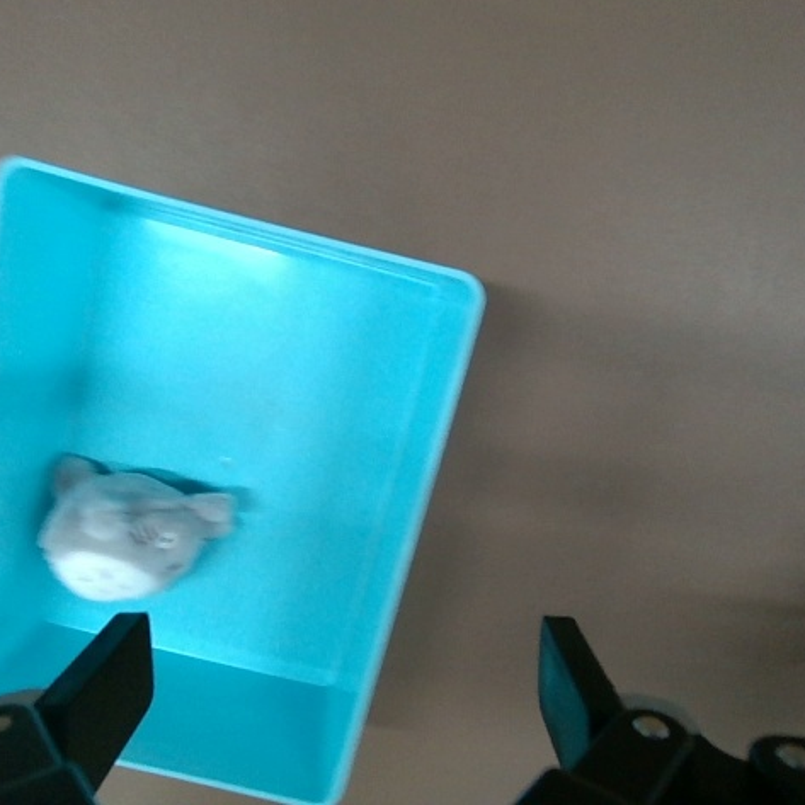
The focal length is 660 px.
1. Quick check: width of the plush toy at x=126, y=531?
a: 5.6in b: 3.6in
b
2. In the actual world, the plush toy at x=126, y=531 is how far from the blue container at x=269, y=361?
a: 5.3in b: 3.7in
a
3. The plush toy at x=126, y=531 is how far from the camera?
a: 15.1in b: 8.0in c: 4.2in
a
